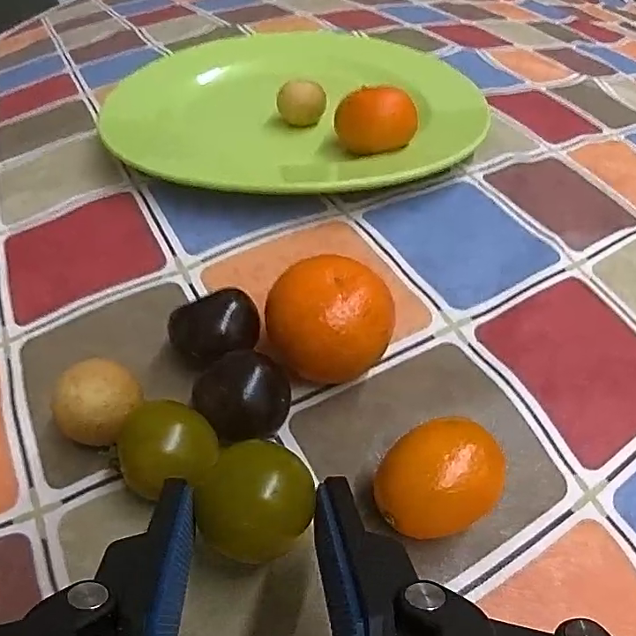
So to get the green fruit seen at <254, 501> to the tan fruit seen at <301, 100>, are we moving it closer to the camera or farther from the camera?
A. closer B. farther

B

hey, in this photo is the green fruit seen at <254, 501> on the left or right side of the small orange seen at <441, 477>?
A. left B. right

A

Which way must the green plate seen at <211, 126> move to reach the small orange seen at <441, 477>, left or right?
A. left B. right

B

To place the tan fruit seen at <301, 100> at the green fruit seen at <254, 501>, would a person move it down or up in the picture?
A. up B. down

B

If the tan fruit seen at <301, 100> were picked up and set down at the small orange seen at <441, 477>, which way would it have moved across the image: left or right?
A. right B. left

A

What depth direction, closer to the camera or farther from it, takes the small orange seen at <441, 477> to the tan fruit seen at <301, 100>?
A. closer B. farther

B

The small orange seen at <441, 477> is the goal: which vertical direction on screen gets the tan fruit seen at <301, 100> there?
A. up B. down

B

